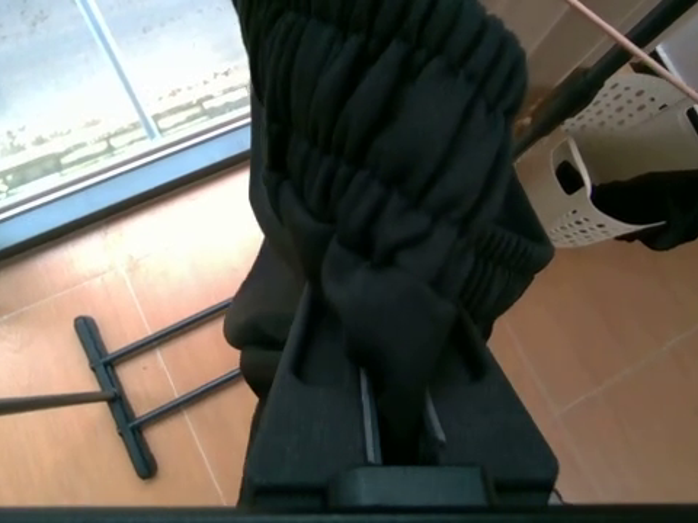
[INFO] which farther pixel (627, 259) vs pixel (163, 499): Pixel (627, 259)
[INFO] depth reading for pixel (221, 249): 1.30 meters
[INFO] pixel (118, 257) z distance from camera: 1.26 meters
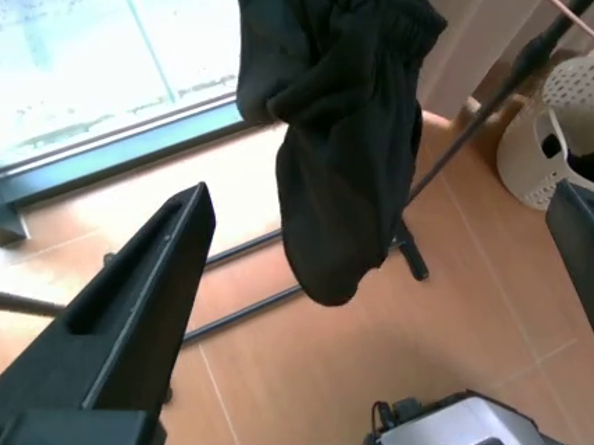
[INFO] depth reading for pixel (143, 175): 1.44 meters
[INFO] pixel (234, 232) z distance from camera: 1.38 meters
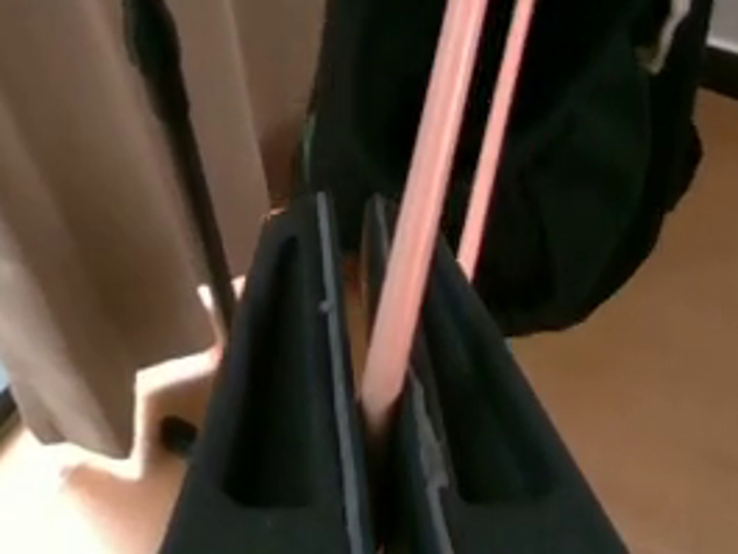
[INFO] depth reading for pixel (639, 391): 1.40 meters
[INFO] pixel (672, 477) z distance from camera: 1.31 meters
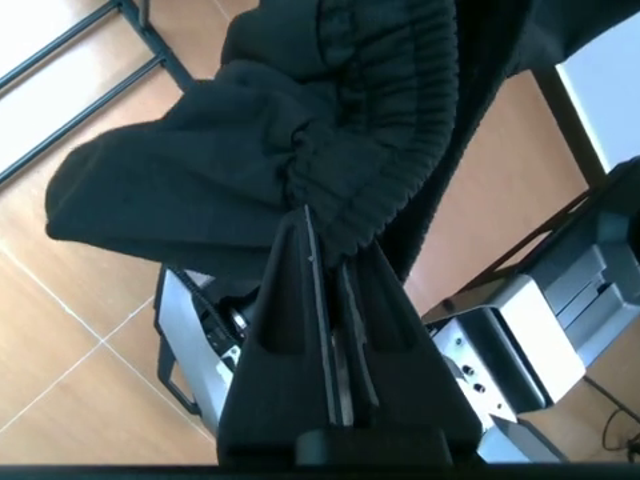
[INFO] depth reading for pixel (28, 74): 1.05 meters
[INFO] pixel (607, 226) z distance from camera: 0.49 meters
